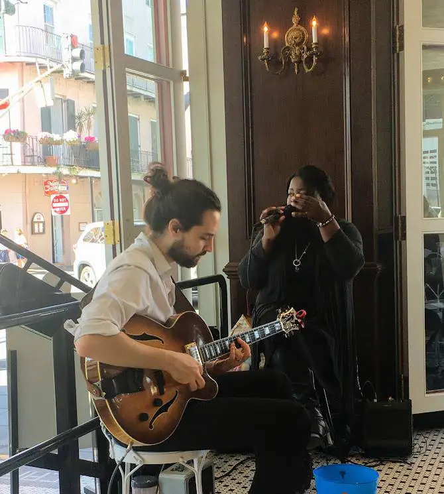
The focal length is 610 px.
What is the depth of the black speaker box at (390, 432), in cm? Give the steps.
Edge pixels: (387, 401), (387, 458)
Actual size ≈ 25.5 cm
Size in the image = 458 - 401 = 57 px
Distance from the camera = focal length · actual size / size in the image = 610 · 25.5 / 57 = 272.9 cm
